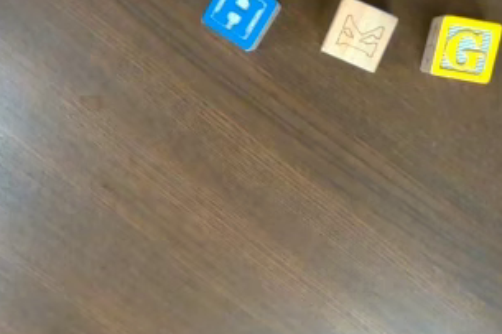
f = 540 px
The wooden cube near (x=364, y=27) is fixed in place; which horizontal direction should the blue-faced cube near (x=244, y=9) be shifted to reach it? right
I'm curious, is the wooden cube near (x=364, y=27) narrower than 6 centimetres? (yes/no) Yes
